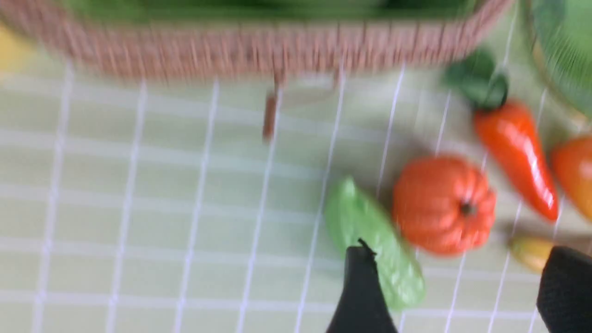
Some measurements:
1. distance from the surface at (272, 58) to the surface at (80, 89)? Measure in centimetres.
They're about 15.6 cm apart.
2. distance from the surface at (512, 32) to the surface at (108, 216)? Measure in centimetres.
They're about 35.6 cm apart.
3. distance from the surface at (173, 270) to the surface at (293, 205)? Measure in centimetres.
They're about 10.1 cm apart.
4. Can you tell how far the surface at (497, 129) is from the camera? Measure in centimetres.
Approximately 33.7 cm.
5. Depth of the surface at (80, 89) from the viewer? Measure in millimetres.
278 mm from the camera.
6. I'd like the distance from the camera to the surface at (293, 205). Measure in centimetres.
Close to 32.8 cm.
